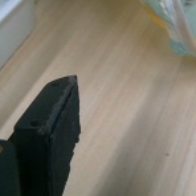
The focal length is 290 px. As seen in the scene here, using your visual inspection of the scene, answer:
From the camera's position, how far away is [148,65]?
175mm

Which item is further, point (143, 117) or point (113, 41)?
point (113, 41)

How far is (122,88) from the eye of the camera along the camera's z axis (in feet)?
0.547

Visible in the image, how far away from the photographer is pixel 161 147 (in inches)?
6.00

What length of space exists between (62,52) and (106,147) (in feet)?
0.209

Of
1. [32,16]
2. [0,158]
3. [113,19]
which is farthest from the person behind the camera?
[113,19]

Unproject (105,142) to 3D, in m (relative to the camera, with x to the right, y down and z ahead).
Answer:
(0.004, 0.023, 0.152)

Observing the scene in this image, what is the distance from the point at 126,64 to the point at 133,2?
0.172ft

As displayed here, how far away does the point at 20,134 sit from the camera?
7.1 centimetres

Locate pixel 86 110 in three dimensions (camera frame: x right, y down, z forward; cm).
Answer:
(-0.6, 0.7, 16.0)

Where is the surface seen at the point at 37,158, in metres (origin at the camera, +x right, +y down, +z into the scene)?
(-0.014, 0.014, 0.072)

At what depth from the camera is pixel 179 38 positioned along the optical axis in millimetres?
161

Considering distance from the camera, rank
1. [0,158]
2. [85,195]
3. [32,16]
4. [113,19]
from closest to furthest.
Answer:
[0,158] < [85,195] < [32,16] < [113,19]

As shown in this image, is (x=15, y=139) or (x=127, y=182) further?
(x=127, y=182)

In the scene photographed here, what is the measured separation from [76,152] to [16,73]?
0.187 ft

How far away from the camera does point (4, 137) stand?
15.1 cm

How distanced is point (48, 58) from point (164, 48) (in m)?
0.073

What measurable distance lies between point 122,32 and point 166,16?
42mm

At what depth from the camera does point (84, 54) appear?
0.175 metres

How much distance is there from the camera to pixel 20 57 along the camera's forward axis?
0.564 feet

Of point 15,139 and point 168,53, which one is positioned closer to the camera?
point 15,139

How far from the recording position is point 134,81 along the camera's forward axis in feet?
0.555

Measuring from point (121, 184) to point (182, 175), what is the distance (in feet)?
0.105
